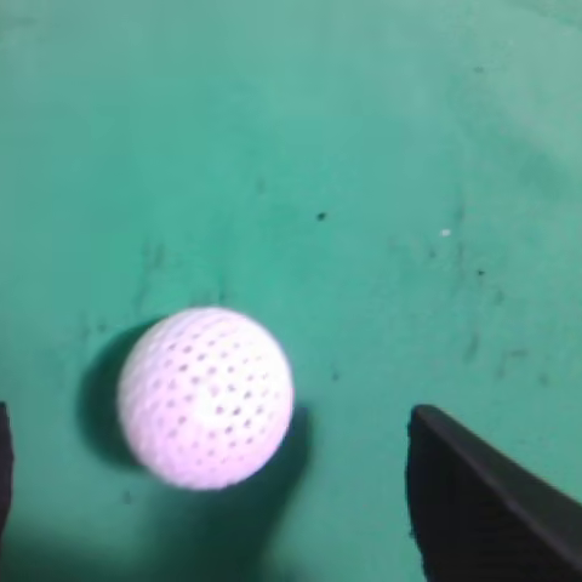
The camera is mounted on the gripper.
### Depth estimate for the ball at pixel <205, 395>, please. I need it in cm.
It's roughly 13 centimeters from the lens.

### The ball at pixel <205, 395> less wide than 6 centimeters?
Yes.

